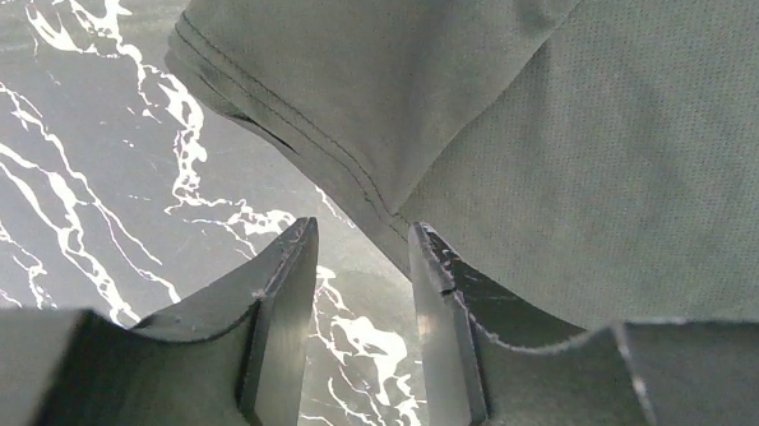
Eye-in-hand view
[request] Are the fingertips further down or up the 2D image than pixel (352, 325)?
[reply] up
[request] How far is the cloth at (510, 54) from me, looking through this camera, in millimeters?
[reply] 180
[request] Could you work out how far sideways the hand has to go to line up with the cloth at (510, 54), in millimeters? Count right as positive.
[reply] +53
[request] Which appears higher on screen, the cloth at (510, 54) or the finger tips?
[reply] the cloth at (510, 54)
